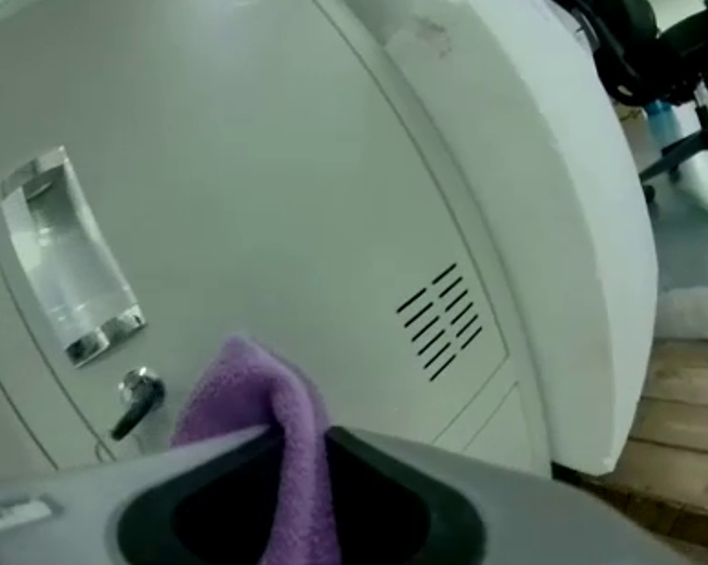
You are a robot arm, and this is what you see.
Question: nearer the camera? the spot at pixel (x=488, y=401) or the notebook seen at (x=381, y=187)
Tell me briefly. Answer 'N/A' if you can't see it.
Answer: N/A

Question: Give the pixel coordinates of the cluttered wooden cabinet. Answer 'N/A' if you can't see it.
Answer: N/A

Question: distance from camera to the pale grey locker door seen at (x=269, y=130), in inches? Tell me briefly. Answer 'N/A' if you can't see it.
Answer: I'd estimate 5.6 inches.

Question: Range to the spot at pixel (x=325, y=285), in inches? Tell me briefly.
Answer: Depth: 5.9 inches.

